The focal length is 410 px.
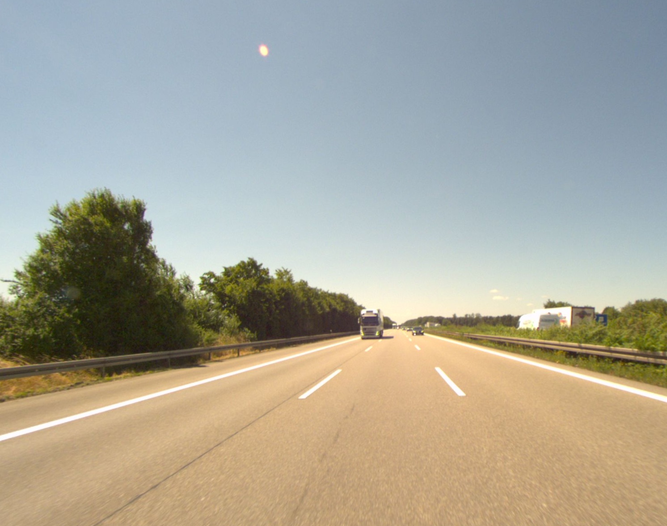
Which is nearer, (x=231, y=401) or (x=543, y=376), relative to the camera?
(x=231, y=401)

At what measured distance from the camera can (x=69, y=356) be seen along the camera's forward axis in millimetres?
17198

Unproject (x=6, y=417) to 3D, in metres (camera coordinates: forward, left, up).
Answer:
(9.21, 6.70, -3.30)

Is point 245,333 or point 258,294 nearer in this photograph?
point 245,333

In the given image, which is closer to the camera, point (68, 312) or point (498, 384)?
point (498, 384)

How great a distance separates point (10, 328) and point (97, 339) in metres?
3.16

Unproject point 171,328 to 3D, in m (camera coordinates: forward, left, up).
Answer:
(23.08, 8.41, -3.68)

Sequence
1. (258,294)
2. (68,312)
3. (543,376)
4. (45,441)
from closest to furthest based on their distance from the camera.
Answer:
1. (45,441)
2. (543,376)
3. (68,312)
4. (258,294)

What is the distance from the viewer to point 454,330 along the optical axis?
155 ft

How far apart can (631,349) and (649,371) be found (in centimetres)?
170

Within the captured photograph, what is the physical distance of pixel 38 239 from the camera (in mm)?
20007

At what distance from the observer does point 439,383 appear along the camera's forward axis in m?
10.9

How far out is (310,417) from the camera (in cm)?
734

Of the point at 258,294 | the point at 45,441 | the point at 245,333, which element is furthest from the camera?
the point at 258,294

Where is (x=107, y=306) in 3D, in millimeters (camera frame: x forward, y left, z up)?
(19612, 9695, -2103)

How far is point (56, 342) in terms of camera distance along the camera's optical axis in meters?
16.9

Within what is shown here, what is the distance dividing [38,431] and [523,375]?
11549mm

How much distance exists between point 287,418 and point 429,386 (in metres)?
4.63

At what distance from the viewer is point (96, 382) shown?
14.1 m

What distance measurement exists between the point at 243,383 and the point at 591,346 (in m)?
11.3

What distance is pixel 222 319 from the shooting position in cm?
3264

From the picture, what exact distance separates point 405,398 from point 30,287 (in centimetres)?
1714

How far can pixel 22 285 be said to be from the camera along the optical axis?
19416 mm
